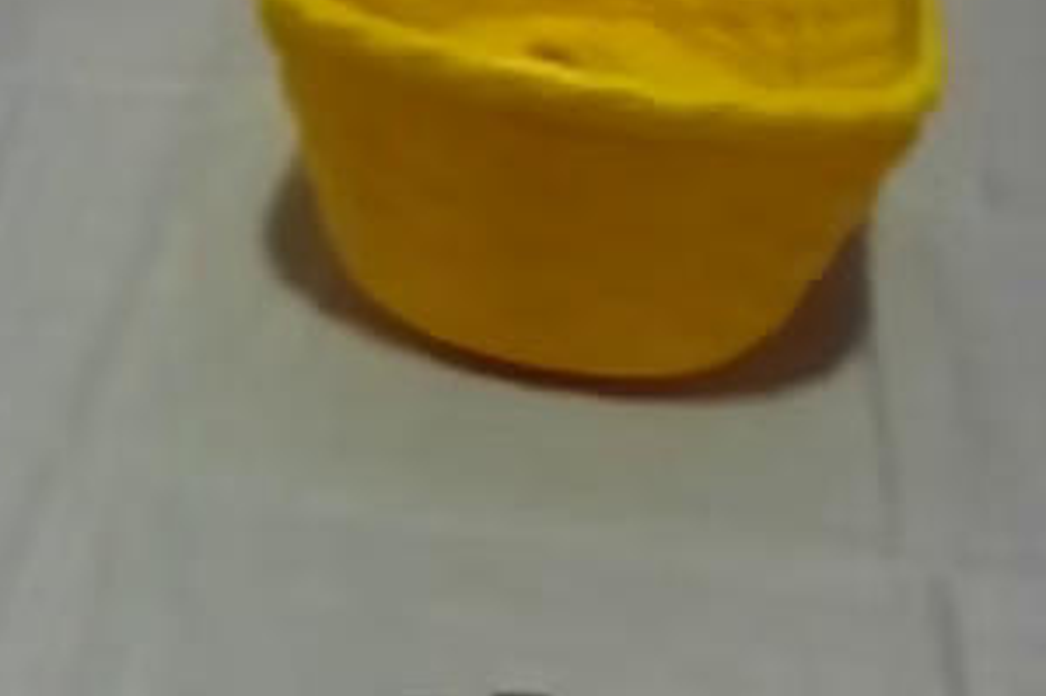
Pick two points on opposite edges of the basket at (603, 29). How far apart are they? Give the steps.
True size ≈ 15.5 cm
Edge pixels: (295, 104), (928, 104)
Size in the image = 928 − 295 = 633 px
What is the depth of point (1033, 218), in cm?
45.7
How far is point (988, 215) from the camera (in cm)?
45.3
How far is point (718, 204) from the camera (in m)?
0.32
